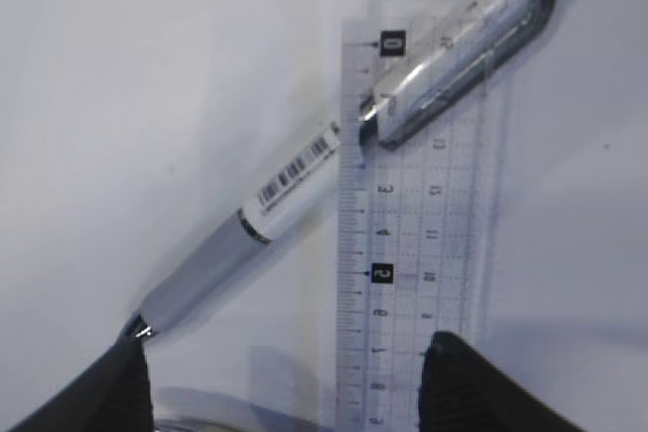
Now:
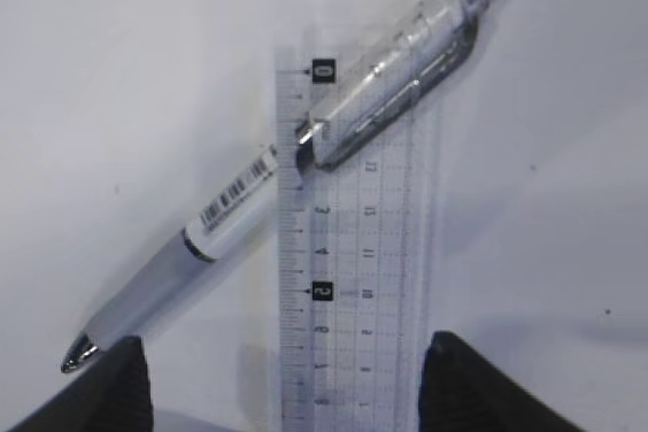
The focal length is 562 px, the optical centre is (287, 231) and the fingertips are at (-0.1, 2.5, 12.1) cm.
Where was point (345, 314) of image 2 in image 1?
[405, 298]
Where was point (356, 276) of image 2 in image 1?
[418, 258]
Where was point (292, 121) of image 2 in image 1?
[357, 96]
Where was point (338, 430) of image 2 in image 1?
[393, 416]
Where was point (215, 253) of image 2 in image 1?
[272, 234]
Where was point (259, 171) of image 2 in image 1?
[319, 150]
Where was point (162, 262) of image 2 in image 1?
[217, 243]
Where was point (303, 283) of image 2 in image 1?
[363, 265]
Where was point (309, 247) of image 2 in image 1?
[370, 228]
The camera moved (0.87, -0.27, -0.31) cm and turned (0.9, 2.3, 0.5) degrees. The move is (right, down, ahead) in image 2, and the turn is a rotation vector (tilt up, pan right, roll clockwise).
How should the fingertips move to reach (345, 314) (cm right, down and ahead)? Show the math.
Same point in image 1: (405, 298)
Lens distortion: small
Without the rotation = (405, 298) rotated by (-0.9, -2.3, -0.5) degrees = (382, 305)
Disparity in x = 382 - 345 = 37 px
Pixels from centre = 382 - 287 = 95 px
Depth = (focal length * move right - pixels from centre * move ahead) / disparity = (562 * 0.87 - 95 * (-0.31)) / 37 = (488.94 - (-29.45)) / 37 = 518.39 / 37 = 14.0 cm
Right of the camera = (x - centre x) * depth / focal length = (345 - 287) * 14.0 / 562 = 1.4 cm
Down from the camera = (y - centre y) * depth / focal length = (314 - 231) * 14.0 / 562 = 2.1 cm
Offset = (right, down, depth) - fingertips = (1.4, 2.1, 14.0) - (-0.1, 2.5, 12.1) = (1.5, -0.4, 1.9) cm
Between the fingers? no
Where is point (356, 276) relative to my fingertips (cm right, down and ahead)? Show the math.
Same point in image 1: (418, 258)
Lens distortion: small
Without the rotation = (418, 258) rotated by (-0.9, -2.3, -0.5) degrees = (395, 266)
Disparity in x = 395 - 356 = 39 px
Pixels from centre = 395 - 287 = 108 px
Depth = (focal length * move right - pixels from centre * move ahead) / disparity = (562 * 0.87 - 108 * (-0.31)) / 39 = (488.94 - (-33.48)) / 39 = 522.42 / 39 = 13.4 cm
Right of the camera = (x - centre x) * depth / focal length = (356 - 287) * 13.4 / 562 = 1.6 cm
Down from the camera = (y - centre y) * depth / focal length = (276 - 231) * 13.4 / 562 = 1.1 cm
Offset = (right, down, depth) - fingertips = (1.6, 1.1, 13.4) - (-0.1, 2.5, 12.1) = (1.7, -1.4, 1.3) cm
Between the fingers? no
